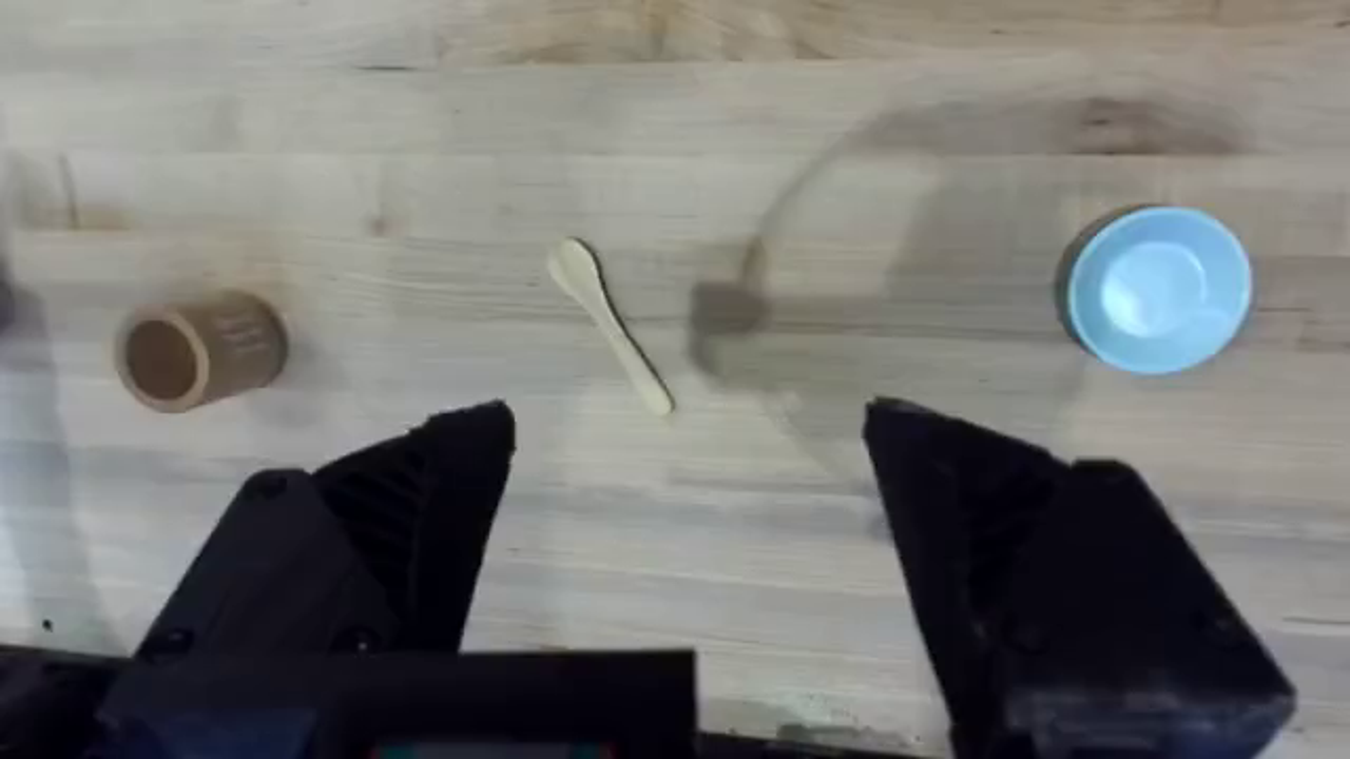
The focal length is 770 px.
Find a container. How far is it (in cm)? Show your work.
Location: (201, 353)
Edges: (190, 299), (213, 400)
Size in pixels = √((213 - 190)² + (400 - 299)²) = 104 px
Real size ≈ 5.5 cm
Depth = focal length · real size / size in pixels = 770 · 5.5 / 104 = 40.7 cm
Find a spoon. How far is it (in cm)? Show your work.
Location: (612, 327)
Edges: (559, 244), (674, 400)
Size in pixels = √((674 - 559)² + (400 - 244)²) = 194 px
Real size ≈ 10.5 cm
Depth = focal length · real size / size in pixels = 770 · 10.5 / 194 = 41.7 cm
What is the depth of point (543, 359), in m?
0.43
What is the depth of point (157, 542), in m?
0.50
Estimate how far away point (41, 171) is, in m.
0.46
